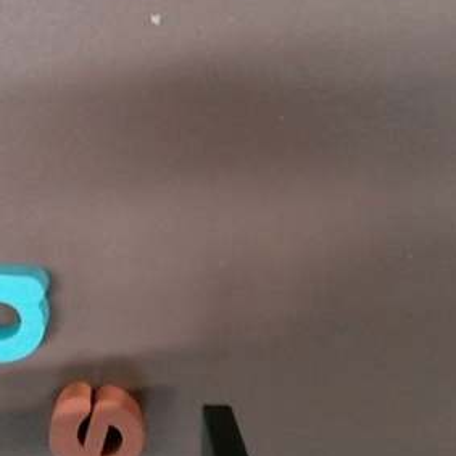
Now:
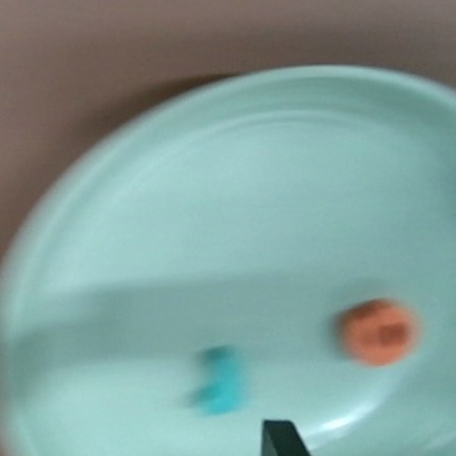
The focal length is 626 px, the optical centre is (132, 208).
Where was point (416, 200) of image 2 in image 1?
out of view
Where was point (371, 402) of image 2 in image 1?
out of view
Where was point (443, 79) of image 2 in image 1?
out of view
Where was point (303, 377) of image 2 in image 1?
out of view
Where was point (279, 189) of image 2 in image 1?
out of view
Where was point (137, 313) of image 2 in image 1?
out of view
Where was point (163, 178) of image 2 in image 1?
out of view
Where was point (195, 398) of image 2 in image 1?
out of view
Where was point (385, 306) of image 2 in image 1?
out of view
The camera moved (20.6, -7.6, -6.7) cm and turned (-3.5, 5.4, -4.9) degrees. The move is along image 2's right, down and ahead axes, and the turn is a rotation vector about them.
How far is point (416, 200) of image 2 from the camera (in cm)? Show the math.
In image 1: out of view, so can't triangulate
Depth ≈ 21.5 cm
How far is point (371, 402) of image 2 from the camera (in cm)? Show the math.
In image 1: out of view, so can't triangulate
Depth ≈ 24.5 cm
